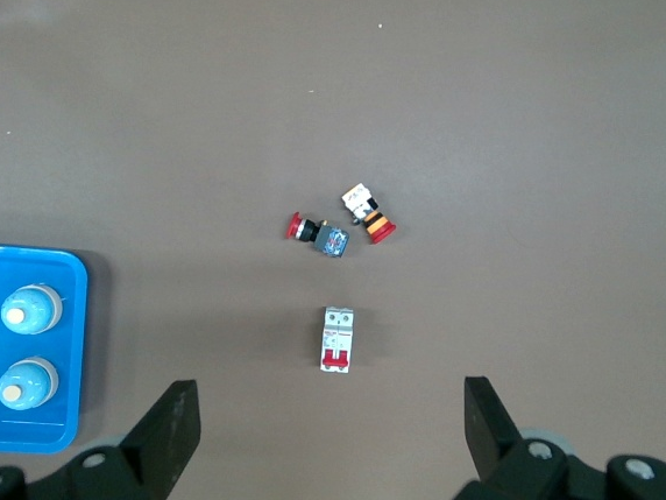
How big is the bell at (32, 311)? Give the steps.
True size: about 6.4 cm
Edge pixels: (32, 284), (32, 335)
Apparent size = 335 - 284 = 51 px
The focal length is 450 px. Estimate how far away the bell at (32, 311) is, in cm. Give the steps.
Distance from the camera = focal length * true size / apparent size = 450 * 6.4 / 51 = 56.5 cm
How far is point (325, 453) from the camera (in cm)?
61.7
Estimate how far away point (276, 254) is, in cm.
60.8
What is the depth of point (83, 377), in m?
0.61
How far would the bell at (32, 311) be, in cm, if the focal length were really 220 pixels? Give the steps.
Distance from the camera = focal length * true size / apparent size = 220 * 6.4 / 51 = 27.6 cm
